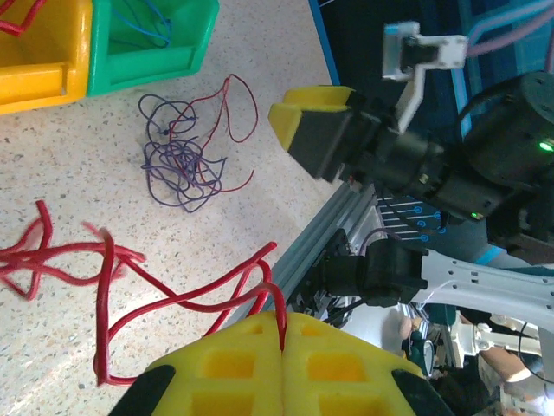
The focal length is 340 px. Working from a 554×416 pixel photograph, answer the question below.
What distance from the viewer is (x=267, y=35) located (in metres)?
0.483

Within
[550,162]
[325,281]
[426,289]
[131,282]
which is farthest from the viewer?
[325,281]

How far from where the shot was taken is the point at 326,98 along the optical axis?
12.30 inches

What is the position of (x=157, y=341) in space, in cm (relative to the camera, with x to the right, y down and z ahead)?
(-10.4, 11.7, 29.2)

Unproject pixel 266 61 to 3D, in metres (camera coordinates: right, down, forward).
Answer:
(-0.015, -0.206, 0.476)

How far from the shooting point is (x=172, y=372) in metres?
0.062

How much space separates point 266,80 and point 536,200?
34.9cm

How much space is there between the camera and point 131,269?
0.279 meters

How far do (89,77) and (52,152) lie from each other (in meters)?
0.061

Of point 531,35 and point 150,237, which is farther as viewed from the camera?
point 531,35

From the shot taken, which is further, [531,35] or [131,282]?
[531,35]

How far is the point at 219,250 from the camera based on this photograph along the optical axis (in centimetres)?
36.3

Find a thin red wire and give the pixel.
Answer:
[242,104]

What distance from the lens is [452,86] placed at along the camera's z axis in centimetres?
61.1

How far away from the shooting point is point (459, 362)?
1.210 metres

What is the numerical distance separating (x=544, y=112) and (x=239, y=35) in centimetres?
35.0

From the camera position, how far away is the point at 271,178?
45.5 centimetres

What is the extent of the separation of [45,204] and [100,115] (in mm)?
84
